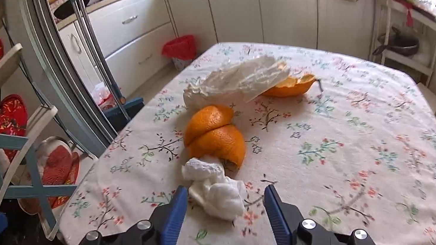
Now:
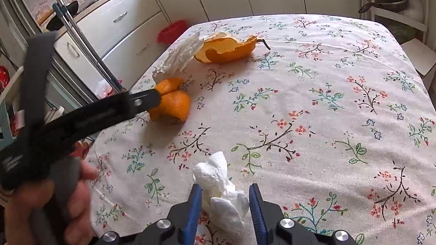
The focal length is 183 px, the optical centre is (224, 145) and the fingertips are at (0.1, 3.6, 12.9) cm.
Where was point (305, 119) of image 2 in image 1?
[373, 180]
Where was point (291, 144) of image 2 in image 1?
[366, 207]
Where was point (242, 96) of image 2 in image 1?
[308, 146]
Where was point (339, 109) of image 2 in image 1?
[396, 170]
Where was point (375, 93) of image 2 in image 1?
[417, 153]
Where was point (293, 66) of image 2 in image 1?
[349, 116]
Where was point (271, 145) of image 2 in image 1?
[349, 209]
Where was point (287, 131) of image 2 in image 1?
[361, 193]
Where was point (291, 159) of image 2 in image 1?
[367, 223]
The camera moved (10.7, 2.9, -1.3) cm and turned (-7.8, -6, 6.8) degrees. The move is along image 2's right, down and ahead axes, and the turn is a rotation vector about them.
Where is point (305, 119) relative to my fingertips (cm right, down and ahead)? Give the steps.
Same point in image 1: (373, 180)
Lens distortion: too large to triangulate
Depth by eye ≈ 15.2 cm
Right of the camera ≈ 7.3 cm
Down from the camera ≈ -2.4 cm
From the fingertips = (right, down, depth) − fingertips = (7.3, -2.4, 15.2) − (0.1, 3.6, 12.9) = (7.2, -6.0, 2.3) cm
Between the fingers? no
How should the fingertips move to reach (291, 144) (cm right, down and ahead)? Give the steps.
Same point in image 1: (366, 207)
Lens distortion: too large to triangulate
Depth by eye ≈ 14.5 cm
Right of the camera ≈ 5.6 cm
Down from the camera ≈ -0.1 cm
From the fingertips = (right, down, depth) − fingertips = (5.6, -0.1, 14.5) − (0.1, 3.6, 12.9) = (5.5, -3.7, 1.6) cm
Between the fingers? no
